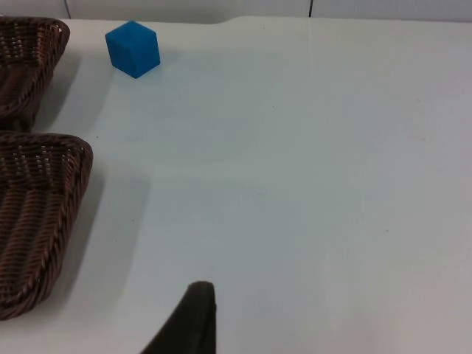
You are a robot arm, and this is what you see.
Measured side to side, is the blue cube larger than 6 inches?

No.

